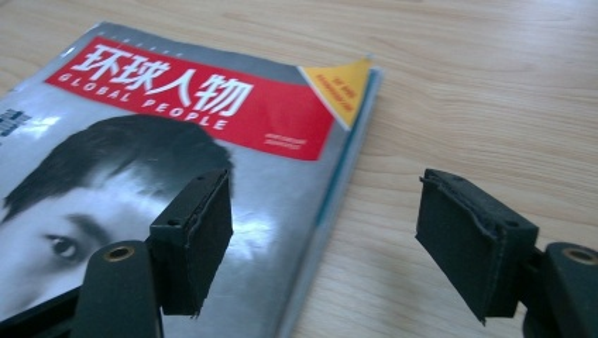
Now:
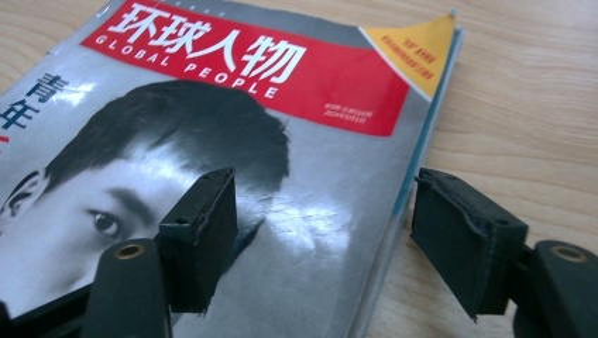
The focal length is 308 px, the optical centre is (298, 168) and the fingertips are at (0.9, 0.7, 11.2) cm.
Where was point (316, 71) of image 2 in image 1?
[260, 105]
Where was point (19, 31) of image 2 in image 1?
out of view
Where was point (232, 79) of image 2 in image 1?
[186, 113]
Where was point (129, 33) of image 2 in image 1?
[92, 71]
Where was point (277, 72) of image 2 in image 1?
[226, 107]
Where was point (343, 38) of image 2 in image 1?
[284, 76]
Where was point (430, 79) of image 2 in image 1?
[350, 112]
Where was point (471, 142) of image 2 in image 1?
[390, 164]
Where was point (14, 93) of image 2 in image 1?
out of view
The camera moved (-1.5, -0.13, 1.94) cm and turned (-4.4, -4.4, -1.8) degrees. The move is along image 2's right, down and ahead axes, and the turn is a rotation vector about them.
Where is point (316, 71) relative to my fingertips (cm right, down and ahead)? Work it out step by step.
Same point in image 1: (260, 105)
Lens distortion: small
Corrected for the turn = (260, 105) rotated by (4.4, 4.4, 1.8) degrees = (286, 80)
Disparity in x = 286 - 316 = -30 px
Pixels from centre = 286 - 298 = -12 px
Depth = (focal length * move right - pixels from centre * move ahead) / disparity = (308 * (-1.5) - (-12) * 1.94) / (-30) = (-462 - (-23.28)) / (-30) = -438.72 / (-30) = 14.6 cm
Right of the camera = (x - centre x) * depth / focal length = (316 - 298) * 14.6 / 308 = 0.9 cm
Down from the camera = (y - centre y) * depth / focal length = (71 - 168) * 14.6 / 308 = -4.6 cm
From the fingertips = (right, down, depth) - fingertips = (0.9, -4.6, 14.6) - (0.9, 0.7, 11.2) = (0.0, -5.3, 3.4) cm
Between the fingers? no
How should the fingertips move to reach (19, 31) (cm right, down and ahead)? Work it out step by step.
Same point in image 1: out of view, so can't triangulate
Depth by eye ≈ 20.5 cm
Right of the camera ≈ -18.7 cm
Down from the camera ≈ -9.2 cm
From the fingertips = (right, down, depth) - fingertips = (-18.7, -9.2, 20.5) - (0.9, 0.7, 11.2) = (-19.6, -9.9, 9.3) cm
Between the fingers? no
